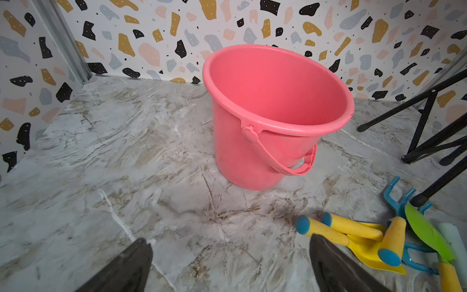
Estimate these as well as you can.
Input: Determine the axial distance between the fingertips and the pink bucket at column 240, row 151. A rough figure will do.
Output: 6 inches
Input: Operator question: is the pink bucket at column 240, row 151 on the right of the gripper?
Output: Yes
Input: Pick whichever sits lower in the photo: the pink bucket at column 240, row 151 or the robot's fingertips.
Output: The robot's fingertips
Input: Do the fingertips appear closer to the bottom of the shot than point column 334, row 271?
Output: No
